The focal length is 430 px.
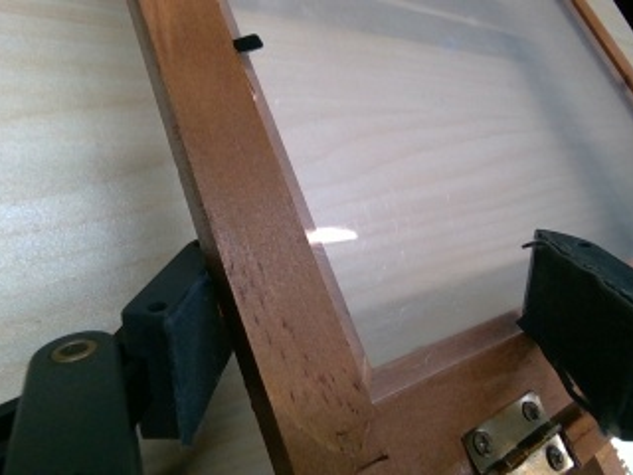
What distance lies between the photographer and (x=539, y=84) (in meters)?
0.27

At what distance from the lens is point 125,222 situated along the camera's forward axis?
0.11 meters

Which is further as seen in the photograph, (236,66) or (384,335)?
(384,335)

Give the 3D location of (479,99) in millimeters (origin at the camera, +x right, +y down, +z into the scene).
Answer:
(87, -73, 223)

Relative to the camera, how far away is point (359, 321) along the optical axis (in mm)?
125

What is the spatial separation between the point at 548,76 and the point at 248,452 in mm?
296

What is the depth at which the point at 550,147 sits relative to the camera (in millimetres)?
240

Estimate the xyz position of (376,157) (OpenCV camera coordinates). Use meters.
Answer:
(0.024, -0.031, 0.167)

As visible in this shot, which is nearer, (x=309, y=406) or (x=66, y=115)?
(x=309, y=406)

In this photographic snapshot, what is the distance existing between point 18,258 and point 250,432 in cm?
6.6

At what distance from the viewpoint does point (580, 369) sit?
7.5 centimetres

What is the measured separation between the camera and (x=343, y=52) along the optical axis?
184mm

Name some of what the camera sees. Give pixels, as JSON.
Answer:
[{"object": "clear pane", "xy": [463, 169]}]

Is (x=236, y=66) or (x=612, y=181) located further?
(x=612, y=181)

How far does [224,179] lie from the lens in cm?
7.6

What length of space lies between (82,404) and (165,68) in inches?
2.31

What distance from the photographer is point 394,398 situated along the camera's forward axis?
6.9 centimetres

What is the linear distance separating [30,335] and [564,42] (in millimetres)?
380
